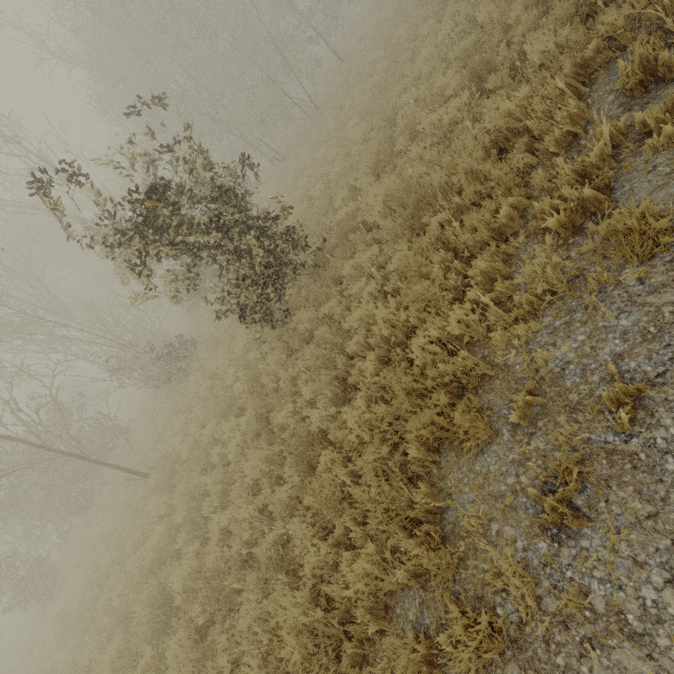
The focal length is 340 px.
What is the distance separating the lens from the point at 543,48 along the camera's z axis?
4.82m

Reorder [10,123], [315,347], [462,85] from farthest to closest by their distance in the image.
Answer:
1. [10,123]
2. [462,85]
3. [315,347]

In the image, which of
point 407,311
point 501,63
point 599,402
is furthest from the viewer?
point 501,63

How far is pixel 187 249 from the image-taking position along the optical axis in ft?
19.2

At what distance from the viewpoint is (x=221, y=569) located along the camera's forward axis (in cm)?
557

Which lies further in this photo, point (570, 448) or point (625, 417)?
point (570, 448)

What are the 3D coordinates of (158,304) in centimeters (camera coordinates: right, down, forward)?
(-1515, -273, 2859)

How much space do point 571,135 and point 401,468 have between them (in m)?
4.70

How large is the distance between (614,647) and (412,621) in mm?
1585

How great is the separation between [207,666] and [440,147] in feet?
29.7

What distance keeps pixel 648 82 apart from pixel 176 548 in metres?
10.6

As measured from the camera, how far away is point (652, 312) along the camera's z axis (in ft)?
8.89

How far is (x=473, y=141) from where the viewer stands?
537 centimetres

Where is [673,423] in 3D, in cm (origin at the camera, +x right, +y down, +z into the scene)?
(232, 60, 232)

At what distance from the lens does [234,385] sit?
29.1 feet

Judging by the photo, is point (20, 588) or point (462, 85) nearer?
point (462, 85)

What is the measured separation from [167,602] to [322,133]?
56.0 ft

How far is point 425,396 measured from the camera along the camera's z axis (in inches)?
157

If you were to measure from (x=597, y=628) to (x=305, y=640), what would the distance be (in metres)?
2.48

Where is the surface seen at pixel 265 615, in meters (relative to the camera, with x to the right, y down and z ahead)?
(-0.90, 3.54, 4.28)

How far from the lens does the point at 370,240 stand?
7.17 m

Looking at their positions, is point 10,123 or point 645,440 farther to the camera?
point 10,123

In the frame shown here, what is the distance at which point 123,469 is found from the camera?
10.7 metres
